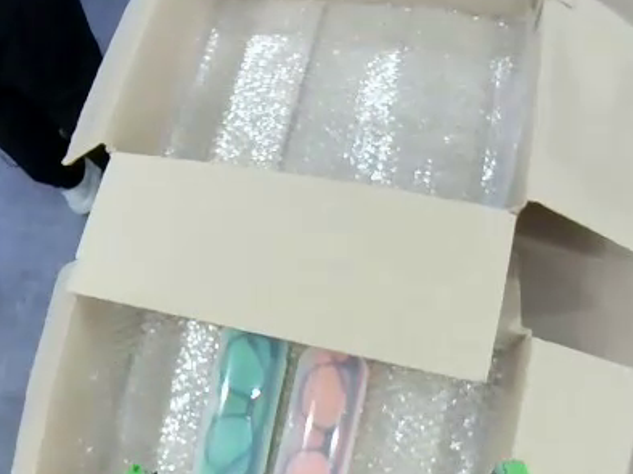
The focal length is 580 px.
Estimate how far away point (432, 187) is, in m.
0.511
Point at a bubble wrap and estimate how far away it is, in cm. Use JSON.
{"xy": [424, 423], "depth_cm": 49.1}
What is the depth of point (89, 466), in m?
0.534
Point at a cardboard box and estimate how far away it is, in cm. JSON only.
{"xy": [415, 306], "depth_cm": 40.8}
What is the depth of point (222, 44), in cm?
58.6
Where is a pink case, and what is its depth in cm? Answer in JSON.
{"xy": [328, 389], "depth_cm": 51.2}
